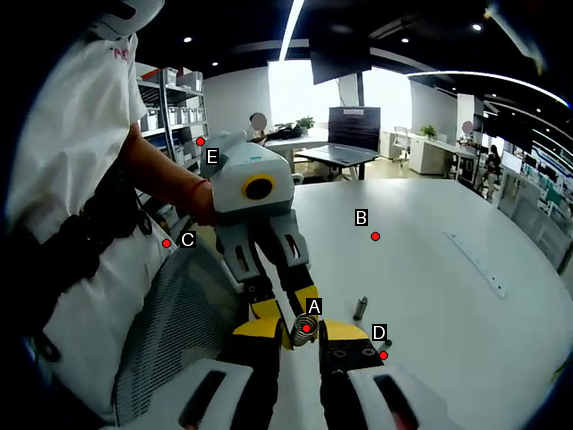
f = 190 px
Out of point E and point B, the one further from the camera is point E.
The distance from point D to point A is 0.209 m.
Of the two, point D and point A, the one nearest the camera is point A.
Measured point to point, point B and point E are 3.082 m apart.
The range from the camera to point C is 0.261 m.
